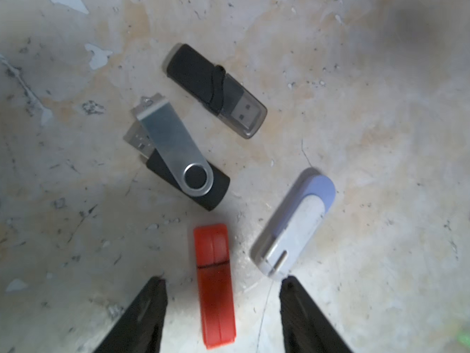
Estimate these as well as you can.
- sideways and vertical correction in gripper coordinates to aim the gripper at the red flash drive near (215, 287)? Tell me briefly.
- Move the gripper 0.6 cm left and 2.0 cm down.
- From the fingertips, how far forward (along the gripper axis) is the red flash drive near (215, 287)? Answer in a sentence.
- The red flash drive near (215, 287) lies ahead of the gripper tips, along the gripper axis, by 1.5 cm.
